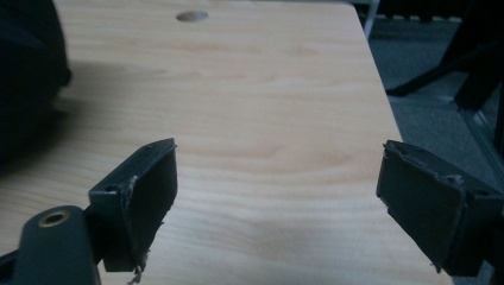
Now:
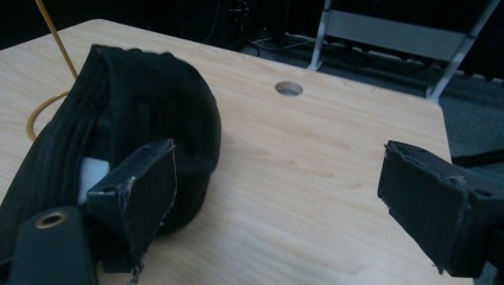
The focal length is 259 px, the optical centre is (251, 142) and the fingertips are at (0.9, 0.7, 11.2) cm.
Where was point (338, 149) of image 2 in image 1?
[248, 53]
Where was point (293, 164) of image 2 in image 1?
[196, 75]
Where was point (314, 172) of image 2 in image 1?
[221, 77]
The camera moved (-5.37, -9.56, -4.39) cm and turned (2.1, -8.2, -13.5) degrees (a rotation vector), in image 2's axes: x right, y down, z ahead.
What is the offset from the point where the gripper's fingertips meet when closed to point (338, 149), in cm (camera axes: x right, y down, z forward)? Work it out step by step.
In image 1: (248, 53)
Lens distortion: small
Corrected for the turn = (248, 53) rotated by (-2.1, 8.2, 13.5) degrees = (305, 68)
Shift in y = 68 − 149 = -81 px
Pixels from centre = 68 − 142 = -74 px
Depth = (focal length × move down − pixels from centre × move ahead) / shift = (259 × (-9.56) − (-74) × (-4.39)) / (-81) = (-2476.04 − 324.86) / (-81) = -2800.9 / (-81) = 34.6 cm
Right of the camera = (x − centre x) × depth / focal length = (338 − 251) × 34.6 / 259 = 11.6 cm
Down from the camera = (y − centre y) × depth / focal length = (149 − 142) × 34.6 / 259 = 0.9 cm
From the fingertips = (right, down, depth) − fingertips = (11.6, 0.9, 34.6) − (0.9, 0.7, 11.2) = (10.7, 0.2, 23.4) cm
If I closed now, would that point be between the fingertips? no
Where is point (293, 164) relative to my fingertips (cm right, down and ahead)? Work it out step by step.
In image 1: (196, 75)
Lens distortion: small
Corrected for the turn = (196, 75) rotated by (-2.1, 8.2, 13.5) degrees = (249, 80)
Shift in y = 80 − 164 = -84 px
Pixels from centre = 80 − 142 = -62 px
Depth = (focal length × move down − pixels from centre × move ahead) / shift = (259 × (-9.56) − (-62) × (-4.39)) / (-84) = (-2476.04 − 272.18) / (-84) = -2748.22 / (-84) = 32.7 cm
Right of the camera = (x − centre x) × depth / focal length = (293 − 251) × 32.7 / 259 = 5.3 cm
Down from the camera = (y − centre y) × depth / focal length = (164 − 142) × 32.7 / 259 = 2.8 cm
From the fingertips = (right, down, depth) − fingertips = (5.3, 2.8, 32.7) − (0.9, 0.7, 11.2) = (4.4, 2.1, 21.5) cm
If I closed now, would that point be between the fingertips? no
